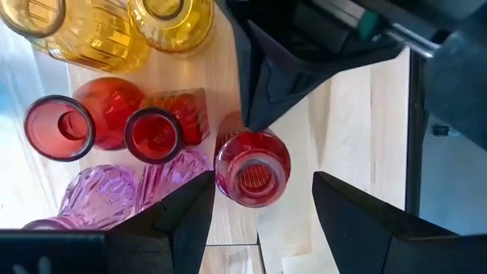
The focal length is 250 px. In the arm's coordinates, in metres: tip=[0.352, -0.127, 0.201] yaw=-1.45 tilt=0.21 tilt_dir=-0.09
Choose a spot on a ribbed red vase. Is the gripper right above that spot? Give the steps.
Ribbed red vase: at (253, 169)
Where the gripper would land: (258, 161)
Error right in the picture ≈ -0.004 m
Error up in the picture ≈ -0.005 m
Picture right, in the arm's axes = (cos(yaw), sin(yaw)) = (cos(-1.45), sin(-1.45)) = (0.121, -0.993)
Picture up, in the arm's axes = (-sin(yaw), cos(yaw)) = (0.993, 0.121)
Move = error right * picture right + error up * picture up = -0.004 * (0.121, -0.993) + (-0.005) * (0.993, 0.121) = (-0.005, 0.003) m
Goal = tip + move = (0.352, -0.127) + (-0.005, 0.003) = (0.347, -0.124) m
Length of the move = sqrt((-0.005)^2 + 0.003^2) = 0.006 m
Lined up (within 0.02 m)? 0.006 < 0.02, so yes
